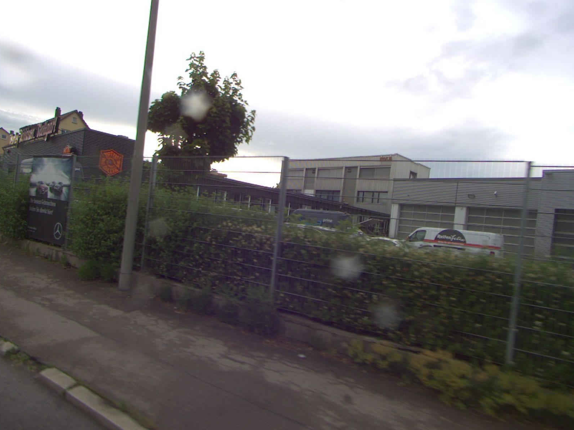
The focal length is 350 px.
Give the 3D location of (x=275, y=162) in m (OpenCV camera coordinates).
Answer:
(-0.16, -0.64, 4.56)

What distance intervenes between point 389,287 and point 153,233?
3.79 m

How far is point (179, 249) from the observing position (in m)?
5.36

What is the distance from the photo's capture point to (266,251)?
15.1ft

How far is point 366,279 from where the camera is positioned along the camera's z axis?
407 centimetres

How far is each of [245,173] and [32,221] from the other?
19.8 feet

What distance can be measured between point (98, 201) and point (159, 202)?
3.87ft

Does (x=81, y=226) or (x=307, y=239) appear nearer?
(x=307, y=239)

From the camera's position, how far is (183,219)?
209 inches

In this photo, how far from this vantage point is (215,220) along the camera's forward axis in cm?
520

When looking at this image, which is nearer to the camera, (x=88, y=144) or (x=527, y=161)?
(x=527, y=161)

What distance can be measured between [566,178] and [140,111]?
25324 mm

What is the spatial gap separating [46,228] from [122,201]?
2.66m

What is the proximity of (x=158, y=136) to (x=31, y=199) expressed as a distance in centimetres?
317

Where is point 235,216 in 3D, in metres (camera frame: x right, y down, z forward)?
(-0.72, 0.02, 4.91)

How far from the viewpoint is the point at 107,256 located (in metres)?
6.07

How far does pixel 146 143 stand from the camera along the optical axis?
5.44m

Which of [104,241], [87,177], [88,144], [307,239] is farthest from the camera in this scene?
[88,144]

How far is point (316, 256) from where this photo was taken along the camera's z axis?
14.2 feet

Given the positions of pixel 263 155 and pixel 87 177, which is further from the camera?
pixel 87 177

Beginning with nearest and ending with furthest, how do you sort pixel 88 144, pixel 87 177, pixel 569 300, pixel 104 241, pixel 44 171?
pixel 569 300 → pixel 104 241 → pixel 87 177 → pixel 44 171 → pixel 88 144

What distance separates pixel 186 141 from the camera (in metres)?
8.73

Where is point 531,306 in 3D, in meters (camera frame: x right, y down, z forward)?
(2.22, 0.80, 3.33)
